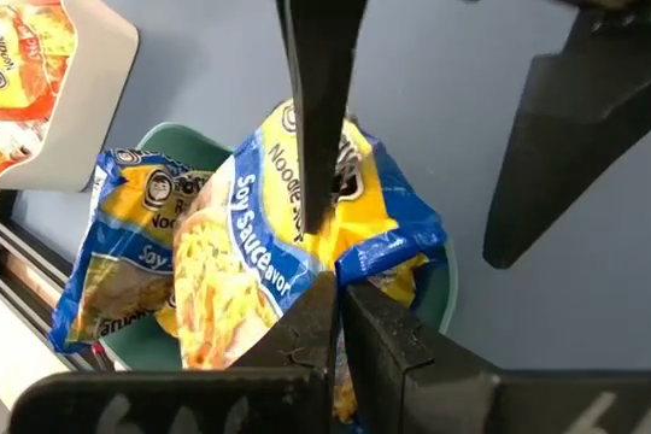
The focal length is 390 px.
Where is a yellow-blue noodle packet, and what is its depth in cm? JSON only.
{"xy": [146, 188], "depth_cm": 19.2}
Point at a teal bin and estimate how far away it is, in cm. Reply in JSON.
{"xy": [140, 345], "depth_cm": 24.3}
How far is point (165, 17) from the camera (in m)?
0.356
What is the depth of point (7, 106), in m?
0.339
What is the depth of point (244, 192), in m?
0.150
